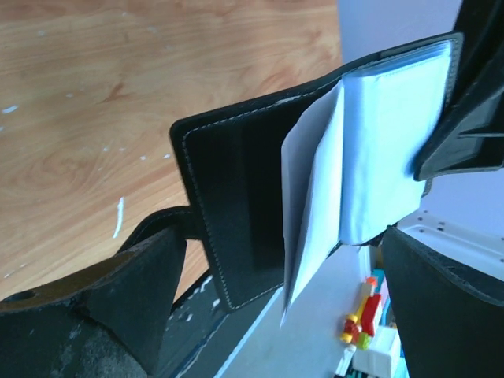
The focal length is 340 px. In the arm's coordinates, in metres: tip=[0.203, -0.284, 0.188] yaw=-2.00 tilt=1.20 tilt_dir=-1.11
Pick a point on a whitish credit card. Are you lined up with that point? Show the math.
Whitish credit card: at (310, 204)
Spot straight below the gripper: (282, 232)
Offset right in the picture ≈ -0.008 m, after correcting for the viewing angle (in raw pixels, the point is right of the landing spot)
Offset up in the picture ≈ 0.014 m
Picture right, in the arm's axes = (cos(yaw), sin(yaw)) = (cos(-2.00), sin(-2.00)) = (-0.416, -0.909)
Picture up, in the arm's axes = (-sin(yaw), cos(yaw)) = (0.909, -0.416)
Move = offset right × picture right + offset up × picture up = -0.008 × (-0.416, -0.909) + 0.014 × (0.909, -0.416) = (0.016, 0.001) m
New position = tip + move = (0.203, -0.284) + (0.016, 0.001) = (0.219, -0.283) m
Distance to move = √(0.016² + 0.001²) = 0.016 m
Lined up (within 0.02 m)? 0.016 < 0.02, so yes
